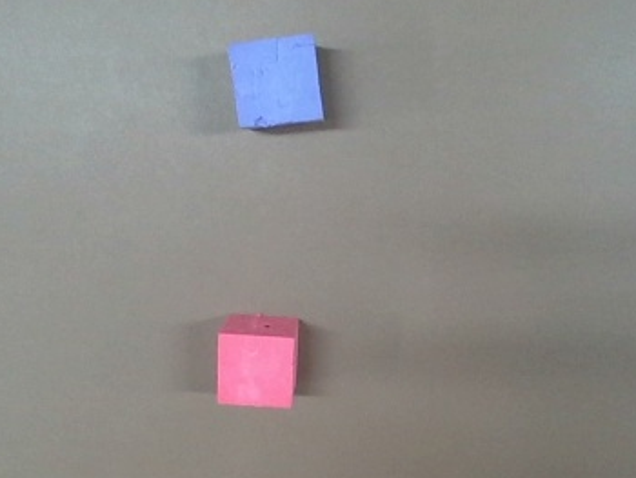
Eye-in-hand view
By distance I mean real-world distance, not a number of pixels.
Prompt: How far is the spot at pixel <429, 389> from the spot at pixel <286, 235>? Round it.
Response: My estimate is 18 centimeters.

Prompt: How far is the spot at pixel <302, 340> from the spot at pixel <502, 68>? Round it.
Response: My estimate is 27 centimeters.

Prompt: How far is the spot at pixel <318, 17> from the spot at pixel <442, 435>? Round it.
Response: My estimate is 37 centimeters.

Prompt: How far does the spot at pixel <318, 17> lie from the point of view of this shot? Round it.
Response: It's 57 centimeters away.

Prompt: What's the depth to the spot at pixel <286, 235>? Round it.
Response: Looks like 59 centimeters.

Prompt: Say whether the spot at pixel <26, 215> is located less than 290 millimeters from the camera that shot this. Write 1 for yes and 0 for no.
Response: 0

